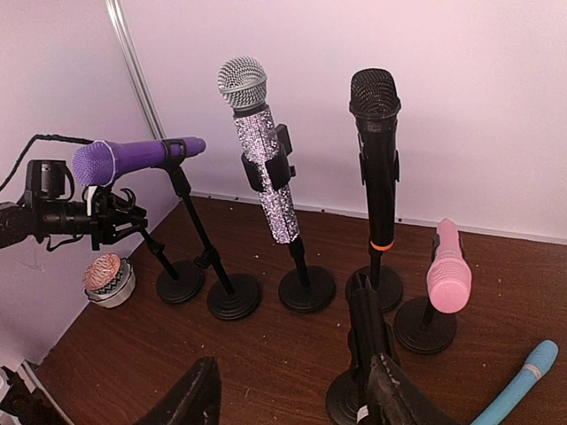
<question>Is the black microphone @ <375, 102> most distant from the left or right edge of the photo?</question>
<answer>left</answer>
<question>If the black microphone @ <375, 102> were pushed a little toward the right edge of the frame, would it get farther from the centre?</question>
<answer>yes</answer>
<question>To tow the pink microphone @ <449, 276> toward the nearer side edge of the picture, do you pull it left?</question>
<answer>no</answer>
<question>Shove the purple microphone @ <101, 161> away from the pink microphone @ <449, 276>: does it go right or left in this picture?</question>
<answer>left</answer>
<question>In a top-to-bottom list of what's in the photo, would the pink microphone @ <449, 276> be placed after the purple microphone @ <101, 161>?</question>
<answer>yes</answer>
